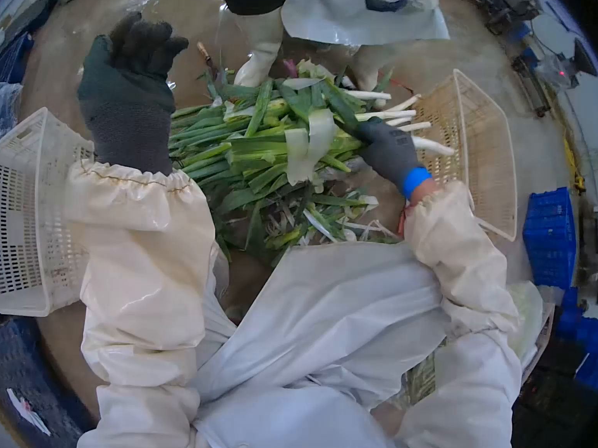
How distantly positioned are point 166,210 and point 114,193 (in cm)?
3.8

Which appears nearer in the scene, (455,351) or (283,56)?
(455,351)

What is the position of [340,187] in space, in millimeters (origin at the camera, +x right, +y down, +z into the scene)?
(140, -121, 779)

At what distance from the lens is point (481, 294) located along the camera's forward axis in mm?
222

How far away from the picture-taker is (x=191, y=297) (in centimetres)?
20.3

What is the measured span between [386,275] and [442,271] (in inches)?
4.43

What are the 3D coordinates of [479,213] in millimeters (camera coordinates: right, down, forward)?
(835, -52, 857)

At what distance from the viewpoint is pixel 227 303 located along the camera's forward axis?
68.1 centimetres

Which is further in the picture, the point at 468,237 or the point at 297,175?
the point at 297,175

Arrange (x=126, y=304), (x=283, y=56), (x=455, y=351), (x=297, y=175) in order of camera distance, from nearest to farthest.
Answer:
(x=126, y=304), (x=455, y=351), (x=297, y=175), (x=283, y=56)

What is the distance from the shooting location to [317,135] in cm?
35.9

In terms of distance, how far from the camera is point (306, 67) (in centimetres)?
53.9

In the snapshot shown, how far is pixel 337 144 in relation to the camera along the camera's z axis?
0.395 meters

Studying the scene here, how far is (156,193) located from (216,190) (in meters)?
0.414

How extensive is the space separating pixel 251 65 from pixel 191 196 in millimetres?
759

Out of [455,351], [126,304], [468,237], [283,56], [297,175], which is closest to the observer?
[126,304]

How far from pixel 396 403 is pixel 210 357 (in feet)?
2.239

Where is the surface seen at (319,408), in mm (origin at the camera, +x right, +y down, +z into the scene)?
(28, 205, 204)

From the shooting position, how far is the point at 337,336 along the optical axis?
1.126ft

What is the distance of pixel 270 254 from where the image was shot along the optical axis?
0.734m

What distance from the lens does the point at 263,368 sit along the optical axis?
0.320 m

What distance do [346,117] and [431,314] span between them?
46.2 cm
